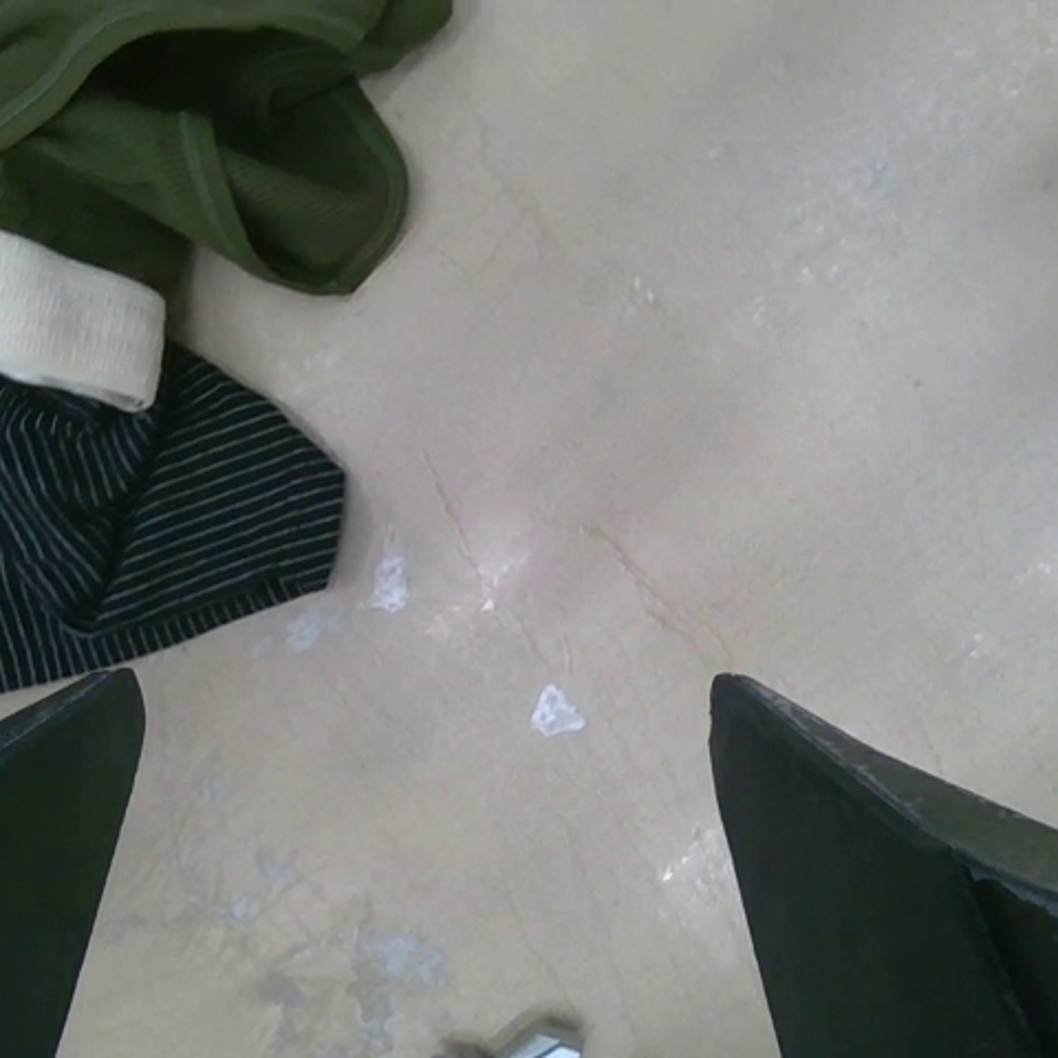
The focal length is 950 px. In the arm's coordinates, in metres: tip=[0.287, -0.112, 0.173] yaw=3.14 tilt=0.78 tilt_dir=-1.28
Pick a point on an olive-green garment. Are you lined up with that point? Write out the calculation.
Olive-green garment: pixel (128, 131)
Spot straight below the gripper: (581, 562)
Error right in the image ≈ -0.114 m
Error up in the image ≈ 0.121 m
Image right, in the arm's axes = (cos(yaw), sin(yaw)) = (cos(3.14), sin(3.14)) = (-1.000, 0.002)
Image up, in the arm's axes = (-sin(yaw), cos(yaw)) = (-0.002, -1.000)
Move = error right · image right + error up · image up = -0.114 · (-1.000, 0.002) + 0.121 · (-0.002, -1.000) = (0.114, -0.121) m
New position = tip + move = (0.287, -0.112) + (0.114, -0.121) = (0.401, -0.233) m
Distance to move = √(0.114² + (-0.121)²) = 0.166 m
Lined up (within 0.02 m)? 0.166 ≥ 0.02, so no
